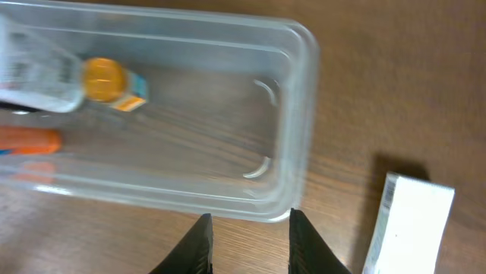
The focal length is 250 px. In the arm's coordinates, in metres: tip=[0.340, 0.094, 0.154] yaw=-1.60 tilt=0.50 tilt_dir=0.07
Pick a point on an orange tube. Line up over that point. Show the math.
Orange tube: at (23, 140)
Where the gripper would land: (249, 180)
Gap right in the image: about -0.213 m
Gap up in the image: about 0.040 m
Image right, in the arm's axes = (cos(yaw), sin(yaw)) = (cos(-1.60), sin(-1.60)) = (-0.029, -1.000)
Image up, in the arm's axes = (-sin(yaw), cos(yaw)) = (1.000, -0.029)
Move = gap right * image right + gap up * image up = -0.213 * (-0.029, -1.000) + 0.040 * (1.000, -0.029) = (0.046, 0.212) m
Target = tip + move = (0.340, 0.094) + (0.046, 0.212) = (0.386, 0.306) m
Length of the move = sqrt(0.046^2 + 0.212^2) = 0.217 m
Lined up to begin with (within 0.02 m)? 0.217 >= 0.02, so no
